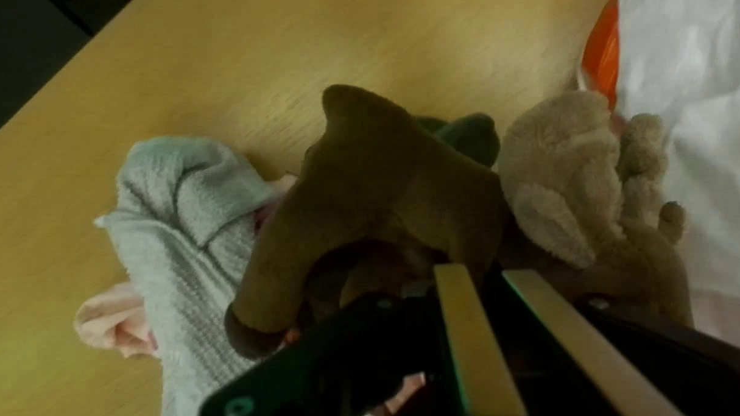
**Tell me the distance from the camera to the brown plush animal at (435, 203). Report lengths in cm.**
14.4 centimetres

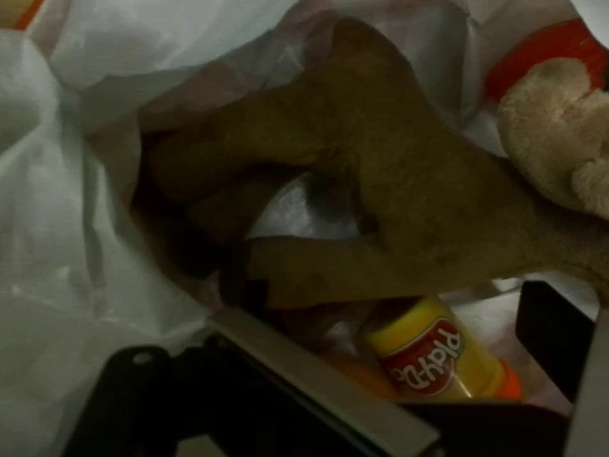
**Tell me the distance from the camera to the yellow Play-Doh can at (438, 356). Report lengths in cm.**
19.2 centimetres

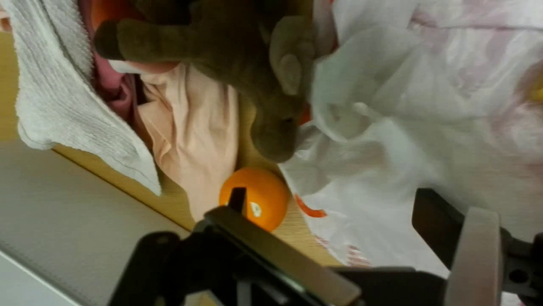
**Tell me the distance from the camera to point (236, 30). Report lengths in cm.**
23.7 centimetres

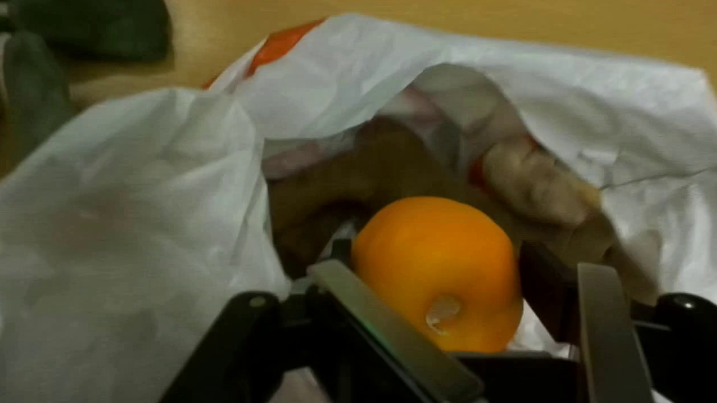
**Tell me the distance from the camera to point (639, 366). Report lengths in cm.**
8.1 centimetres

